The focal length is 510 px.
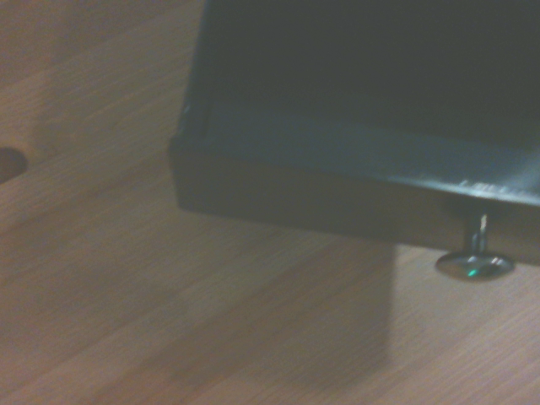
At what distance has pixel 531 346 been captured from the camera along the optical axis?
26.3 cm
